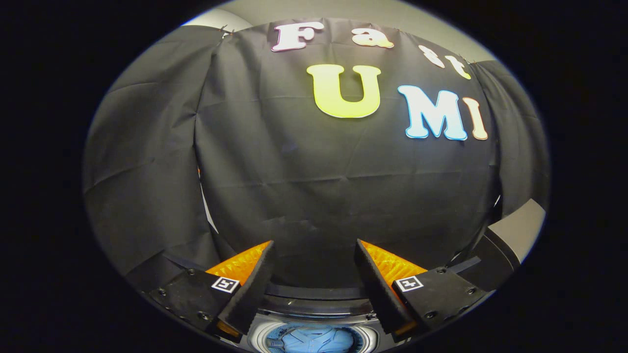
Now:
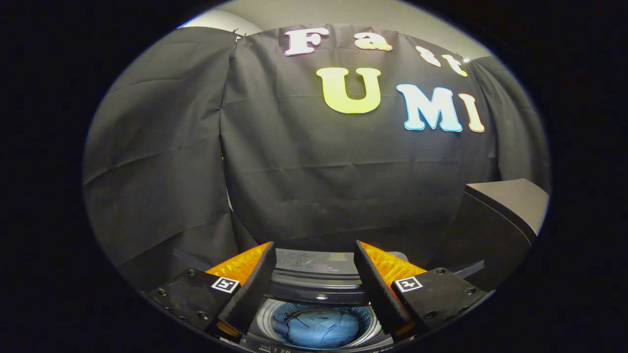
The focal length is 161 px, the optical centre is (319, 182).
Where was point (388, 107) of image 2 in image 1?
[388, 111]
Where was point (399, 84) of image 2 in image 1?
[401, 85]
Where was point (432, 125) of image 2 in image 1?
[436, 132]
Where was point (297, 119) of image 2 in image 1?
[282, 124]
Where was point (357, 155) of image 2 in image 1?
[352, 167]
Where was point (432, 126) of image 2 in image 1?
[436, 134]
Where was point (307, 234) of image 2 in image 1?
[296, 252]
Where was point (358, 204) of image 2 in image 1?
[351, 221]
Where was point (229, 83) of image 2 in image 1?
[207, 84]
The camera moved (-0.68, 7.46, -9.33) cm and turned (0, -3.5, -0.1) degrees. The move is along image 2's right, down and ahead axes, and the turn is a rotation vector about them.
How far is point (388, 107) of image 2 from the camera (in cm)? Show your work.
Match in image 1: (388, 111)
Lens distortion: too large to triangulate
Depth ~ 66.2 cm
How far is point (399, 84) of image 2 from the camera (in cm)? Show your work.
Match in image 1: (401, 85)
Lens distortion: too large to triangulate
Depth ~ 61.1 cm
